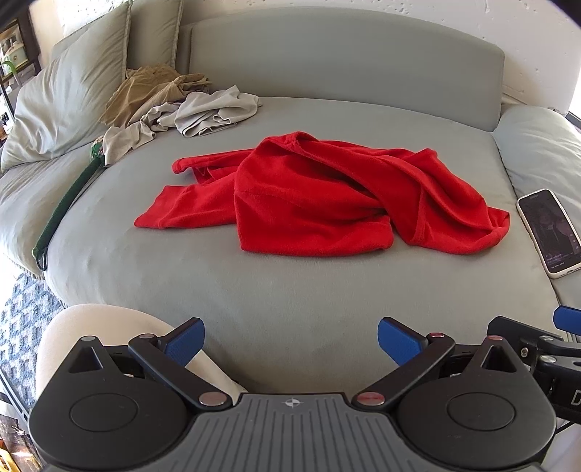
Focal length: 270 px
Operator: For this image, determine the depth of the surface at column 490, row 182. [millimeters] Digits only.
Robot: 356
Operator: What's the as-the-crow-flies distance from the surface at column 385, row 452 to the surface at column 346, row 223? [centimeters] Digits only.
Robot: 23.4
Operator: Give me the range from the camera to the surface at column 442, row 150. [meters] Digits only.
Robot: 0.405
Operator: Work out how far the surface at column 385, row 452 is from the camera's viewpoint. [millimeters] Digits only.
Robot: 40
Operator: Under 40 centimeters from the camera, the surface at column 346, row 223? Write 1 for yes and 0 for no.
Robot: 1
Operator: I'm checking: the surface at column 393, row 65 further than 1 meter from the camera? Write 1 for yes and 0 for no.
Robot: 0
